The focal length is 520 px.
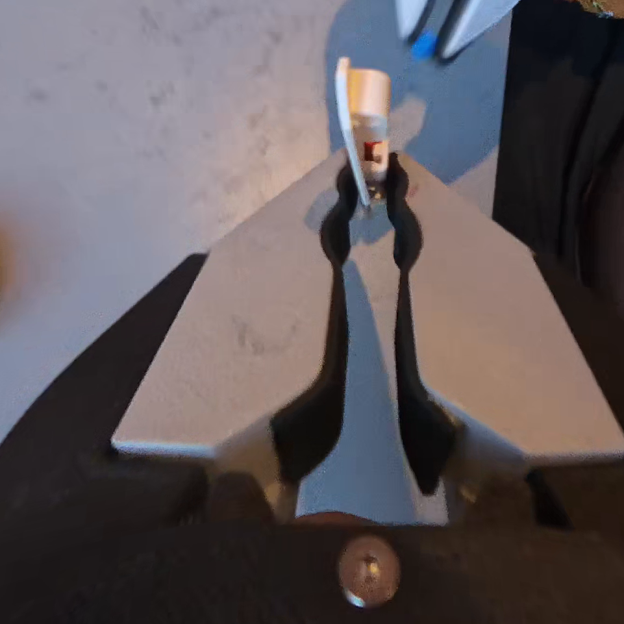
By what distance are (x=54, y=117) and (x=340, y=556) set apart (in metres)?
0.200

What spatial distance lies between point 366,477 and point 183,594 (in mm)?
150

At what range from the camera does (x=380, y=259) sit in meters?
0.207

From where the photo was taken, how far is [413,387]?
0.075 metres

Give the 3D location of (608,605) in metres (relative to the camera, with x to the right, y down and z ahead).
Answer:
(0.027, 0.026, 0.051)

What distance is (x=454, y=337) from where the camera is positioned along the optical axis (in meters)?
0.079

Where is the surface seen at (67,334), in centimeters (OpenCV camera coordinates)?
(-8.1, 0.4, 19.4)

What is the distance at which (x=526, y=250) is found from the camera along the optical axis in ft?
0.300

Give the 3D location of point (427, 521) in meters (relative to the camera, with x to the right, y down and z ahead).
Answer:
(0.043, 0.071, 0.201)

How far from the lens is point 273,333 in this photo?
0.273 feet

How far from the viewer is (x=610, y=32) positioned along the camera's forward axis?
322 mm

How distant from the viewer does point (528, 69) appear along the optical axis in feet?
1.041

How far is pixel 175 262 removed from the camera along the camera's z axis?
0.655 feet

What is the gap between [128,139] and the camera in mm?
202
